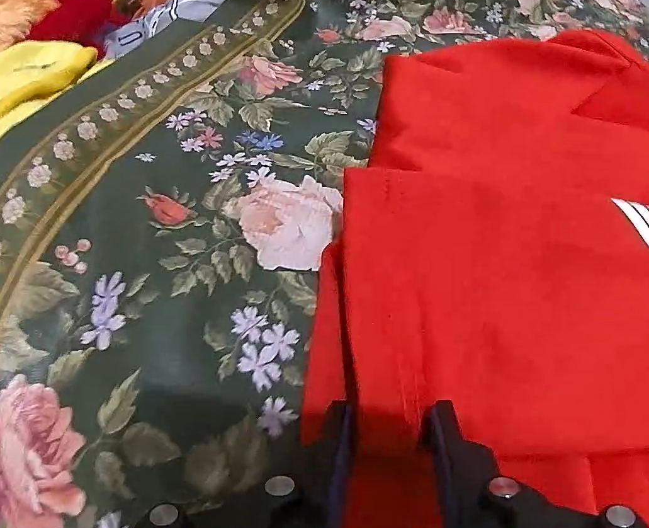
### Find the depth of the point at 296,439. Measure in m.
approx. 0.112m

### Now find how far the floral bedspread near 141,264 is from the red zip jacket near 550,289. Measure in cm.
approx. 15.3cm

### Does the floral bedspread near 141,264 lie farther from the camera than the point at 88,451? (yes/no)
yes

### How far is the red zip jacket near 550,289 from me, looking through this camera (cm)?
approx. 12.9cm

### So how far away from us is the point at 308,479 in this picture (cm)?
approx. 7.7cm

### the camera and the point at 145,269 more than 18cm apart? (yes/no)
no

